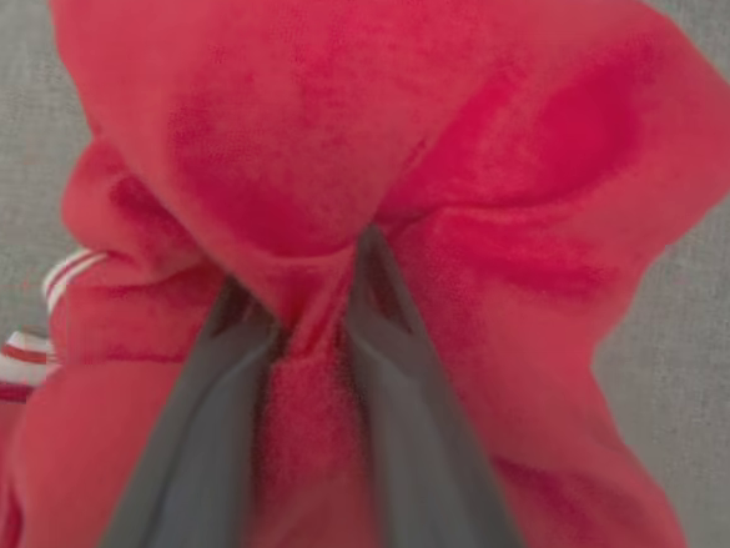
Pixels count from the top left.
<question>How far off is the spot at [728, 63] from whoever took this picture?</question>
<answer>Estimated at 8.3 inches.</answer>
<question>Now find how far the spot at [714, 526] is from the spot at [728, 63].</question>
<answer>Straight line: 6.1 inches.</answer>
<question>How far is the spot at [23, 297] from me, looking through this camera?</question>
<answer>I'd estimate 7.7 inches.</answer>
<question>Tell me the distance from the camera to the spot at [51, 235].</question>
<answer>Estimated at 7.7 inches.</answer>
